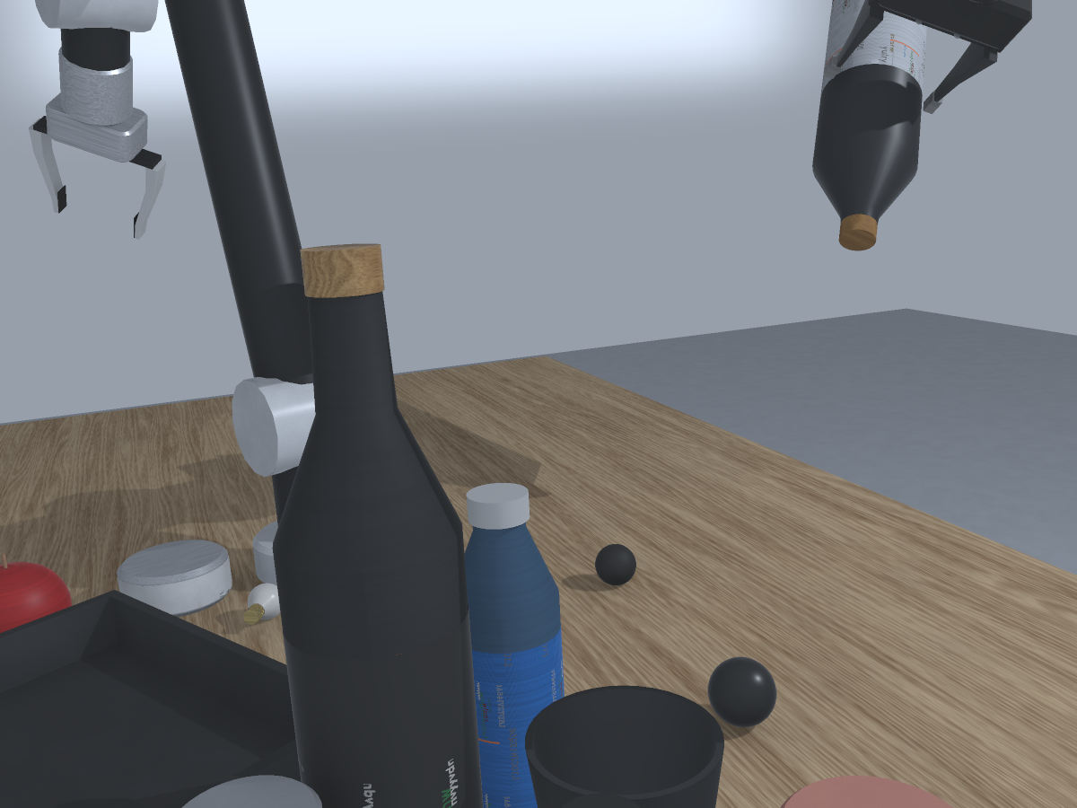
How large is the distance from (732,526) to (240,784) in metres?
0.588

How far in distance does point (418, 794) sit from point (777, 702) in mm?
290

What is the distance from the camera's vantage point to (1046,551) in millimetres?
2501

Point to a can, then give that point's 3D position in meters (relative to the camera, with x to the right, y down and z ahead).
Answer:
(178, 575), at (-0.278, 0.133, 0.753)

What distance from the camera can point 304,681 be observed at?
380 mm

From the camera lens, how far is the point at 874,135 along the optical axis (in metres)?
0.816

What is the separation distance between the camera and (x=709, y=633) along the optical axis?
69.0 centimetres

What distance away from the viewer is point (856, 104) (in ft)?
2.740

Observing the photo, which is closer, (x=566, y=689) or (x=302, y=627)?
(x=302, y=627)

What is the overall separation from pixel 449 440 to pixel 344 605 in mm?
855

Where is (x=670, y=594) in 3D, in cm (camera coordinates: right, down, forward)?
(10.2, 14.7, 75.4)

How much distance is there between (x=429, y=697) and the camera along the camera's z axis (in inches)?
14.97

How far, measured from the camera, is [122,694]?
643mm

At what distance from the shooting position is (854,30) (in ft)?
2.694

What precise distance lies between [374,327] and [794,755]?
0.353 metres

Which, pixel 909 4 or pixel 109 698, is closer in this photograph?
pixel 109 698

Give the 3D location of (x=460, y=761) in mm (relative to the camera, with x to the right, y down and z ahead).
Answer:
(-32, 146, 398)
